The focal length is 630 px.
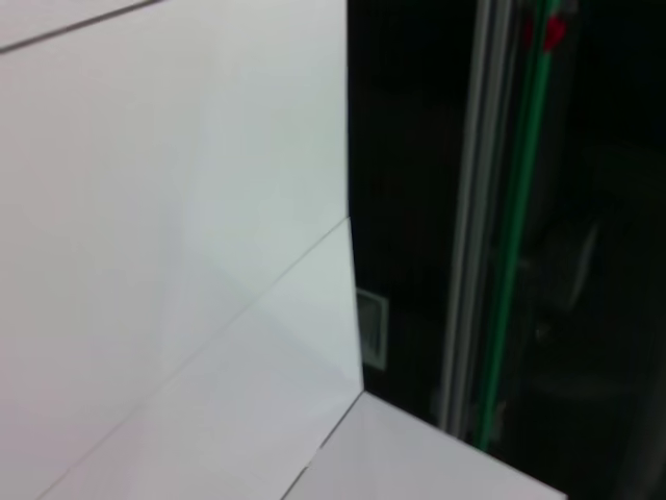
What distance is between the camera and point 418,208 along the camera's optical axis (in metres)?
2.80

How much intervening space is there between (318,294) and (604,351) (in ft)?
7.19

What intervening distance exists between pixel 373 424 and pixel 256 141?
0.63 m

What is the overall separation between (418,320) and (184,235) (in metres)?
2.56

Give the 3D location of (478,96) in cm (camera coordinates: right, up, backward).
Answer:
(57.0, 59.0, -239.8)

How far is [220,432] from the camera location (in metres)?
0.82

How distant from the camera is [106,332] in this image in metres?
0.60

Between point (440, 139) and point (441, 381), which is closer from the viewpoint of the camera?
point (440, 139)

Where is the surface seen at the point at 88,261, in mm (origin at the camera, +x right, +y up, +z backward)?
(-210, -8, -565)

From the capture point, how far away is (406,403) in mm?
3470

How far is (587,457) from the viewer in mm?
3047

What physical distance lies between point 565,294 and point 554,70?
952mm

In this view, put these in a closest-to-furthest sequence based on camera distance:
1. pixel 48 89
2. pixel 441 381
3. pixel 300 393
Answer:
pixel 48 89 → pixel 300 393 → pixel 441 381

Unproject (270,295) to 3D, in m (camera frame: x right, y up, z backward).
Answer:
(-0.075, -0.056, -0.835)

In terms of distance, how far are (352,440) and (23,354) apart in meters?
0.69

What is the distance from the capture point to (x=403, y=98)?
8.506ft

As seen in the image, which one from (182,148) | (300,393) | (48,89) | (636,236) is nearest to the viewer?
(48,89)

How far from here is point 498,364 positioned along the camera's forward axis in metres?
2.98

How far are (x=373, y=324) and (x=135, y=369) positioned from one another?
8.902 feet

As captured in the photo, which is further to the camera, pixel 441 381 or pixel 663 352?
pixel 441 381

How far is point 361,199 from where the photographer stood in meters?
2.96

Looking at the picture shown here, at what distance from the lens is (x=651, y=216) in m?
2.40

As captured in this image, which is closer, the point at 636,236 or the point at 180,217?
the point at 180,217
